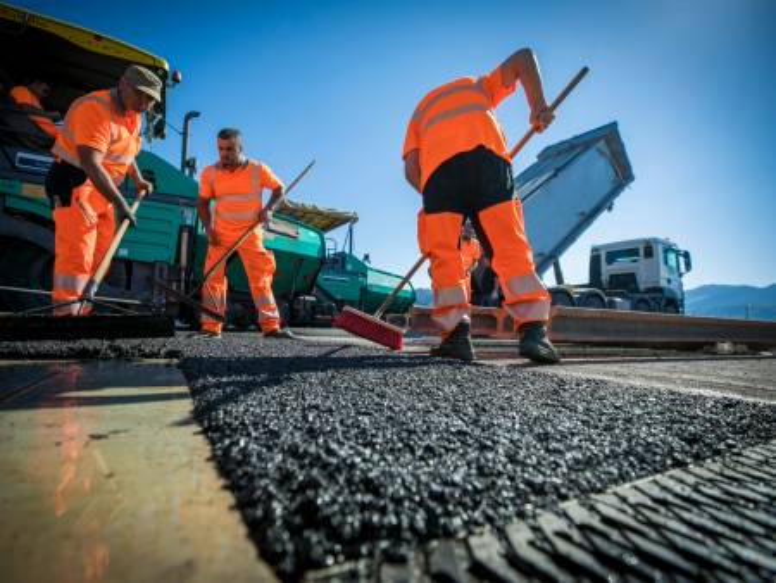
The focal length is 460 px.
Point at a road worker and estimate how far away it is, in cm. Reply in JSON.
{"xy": [480, 197], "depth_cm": 206.1}
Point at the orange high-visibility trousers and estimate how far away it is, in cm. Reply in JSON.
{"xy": [502, 263], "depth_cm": 199.6}
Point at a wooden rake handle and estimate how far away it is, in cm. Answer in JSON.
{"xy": [244, 235], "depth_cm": 293.8}
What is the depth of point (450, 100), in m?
2.158
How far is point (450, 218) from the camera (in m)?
2.096
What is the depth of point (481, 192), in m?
2.052
